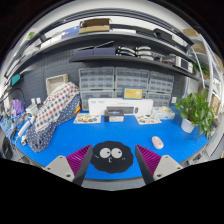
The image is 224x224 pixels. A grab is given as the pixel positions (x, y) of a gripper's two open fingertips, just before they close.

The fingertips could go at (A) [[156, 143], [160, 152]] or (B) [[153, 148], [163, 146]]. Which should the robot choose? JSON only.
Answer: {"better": "B", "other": "finger_hits_object"}

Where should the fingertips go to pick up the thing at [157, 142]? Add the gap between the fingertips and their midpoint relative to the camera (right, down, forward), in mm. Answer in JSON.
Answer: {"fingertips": [[150, 146], [164, 146]], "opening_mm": 86, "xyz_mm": [258, 196, 420]}

